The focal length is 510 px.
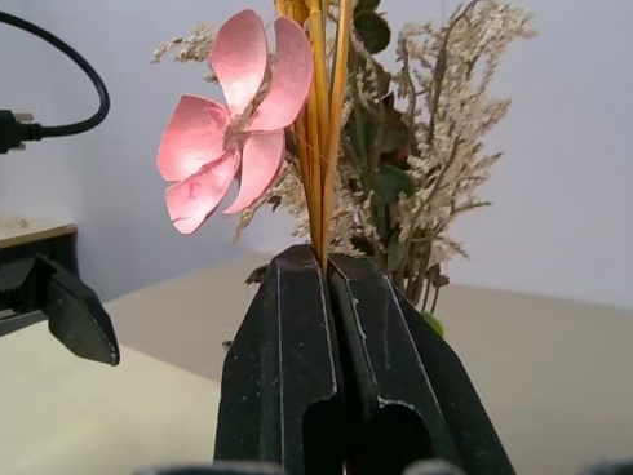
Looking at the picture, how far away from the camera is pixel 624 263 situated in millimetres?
616

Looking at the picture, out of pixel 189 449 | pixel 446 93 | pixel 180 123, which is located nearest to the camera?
pixel 180 123

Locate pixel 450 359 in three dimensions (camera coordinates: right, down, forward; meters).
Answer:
(0.018, 0.016, 0.070)

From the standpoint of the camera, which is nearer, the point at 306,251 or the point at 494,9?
the point at 306,251

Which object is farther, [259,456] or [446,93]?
[446,93]

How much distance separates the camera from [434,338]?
0.072 m

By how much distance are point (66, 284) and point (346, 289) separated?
17.2 centimetres

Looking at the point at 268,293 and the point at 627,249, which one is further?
the point at 627,249

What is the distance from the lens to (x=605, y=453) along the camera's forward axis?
40.4 centimetres

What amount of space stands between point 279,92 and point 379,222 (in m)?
0.139

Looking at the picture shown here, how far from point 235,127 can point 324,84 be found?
2.0 cm

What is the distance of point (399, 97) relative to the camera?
0.238m

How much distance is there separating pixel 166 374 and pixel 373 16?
44.9 centimetres

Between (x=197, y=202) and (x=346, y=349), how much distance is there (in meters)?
0.046

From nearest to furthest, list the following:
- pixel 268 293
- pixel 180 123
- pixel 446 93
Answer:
1. pixel 268 293
2. pixel 180 123
3. pixel 446 93

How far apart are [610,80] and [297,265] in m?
0.623

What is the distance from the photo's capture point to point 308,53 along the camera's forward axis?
0.301ft

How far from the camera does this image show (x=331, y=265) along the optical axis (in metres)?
0.093

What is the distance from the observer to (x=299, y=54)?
0.092m

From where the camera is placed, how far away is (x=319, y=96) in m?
0.101

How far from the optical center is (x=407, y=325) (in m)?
0.073

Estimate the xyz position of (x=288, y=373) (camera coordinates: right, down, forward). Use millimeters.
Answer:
(-3, 16, 62)

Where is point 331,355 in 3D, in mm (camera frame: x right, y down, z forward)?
(2, 15, 65)
